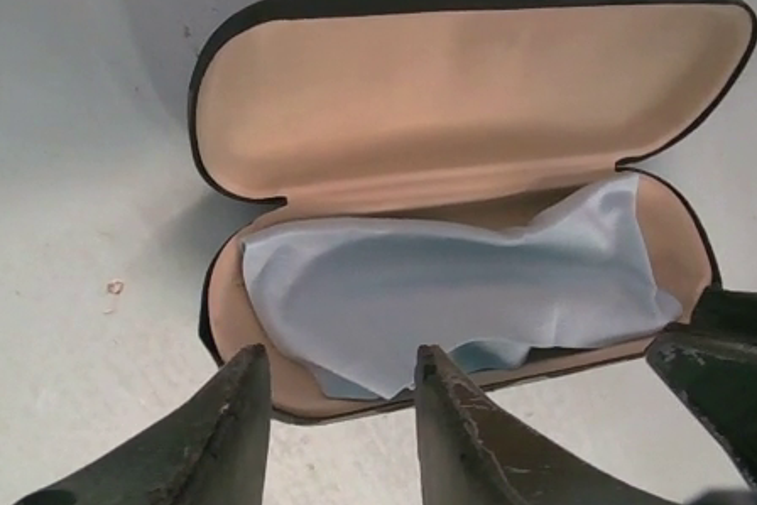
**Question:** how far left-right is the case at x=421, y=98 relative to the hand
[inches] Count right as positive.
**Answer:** 0.8

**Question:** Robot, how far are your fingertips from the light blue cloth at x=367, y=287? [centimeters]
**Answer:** 5.4

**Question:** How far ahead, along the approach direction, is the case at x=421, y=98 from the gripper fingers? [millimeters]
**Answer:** 77

